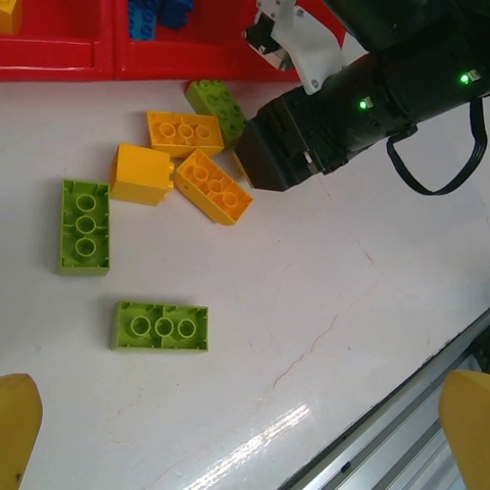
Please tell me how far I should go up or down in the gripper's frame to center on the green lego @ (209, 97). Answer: up: 1.4 inches
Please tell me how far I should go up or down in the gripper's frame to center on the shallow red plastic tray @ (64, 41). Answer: up: 3.1 inches
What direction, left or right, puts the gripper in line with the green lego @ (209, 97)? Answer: left
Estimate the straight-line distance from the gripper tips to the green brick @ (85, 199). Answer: 8.7 inches
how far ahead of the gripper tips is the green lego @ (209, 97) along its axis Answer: 12.0 inches
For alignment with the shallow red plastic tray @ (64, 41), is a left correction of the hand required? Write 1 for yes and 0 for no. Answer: 1
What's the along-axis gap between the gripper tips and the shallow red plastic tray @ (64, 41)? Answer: 9.6 inches
